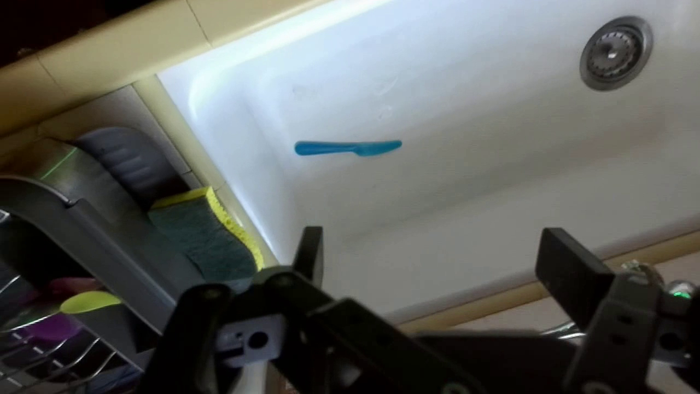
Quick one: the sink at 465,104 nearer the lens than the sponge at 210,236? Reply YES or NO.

NO

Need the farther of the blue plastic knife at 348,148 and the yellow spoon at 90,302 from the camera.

blue plastic knife

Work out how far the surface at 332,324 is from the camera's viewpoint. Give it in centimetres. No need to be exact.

9

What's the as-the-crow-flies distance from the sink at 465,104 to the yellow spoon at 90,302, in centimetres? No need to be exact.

55

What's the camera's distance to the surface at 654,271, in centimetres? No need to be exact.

62

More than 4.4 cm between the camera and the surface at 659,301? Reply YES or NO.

YES

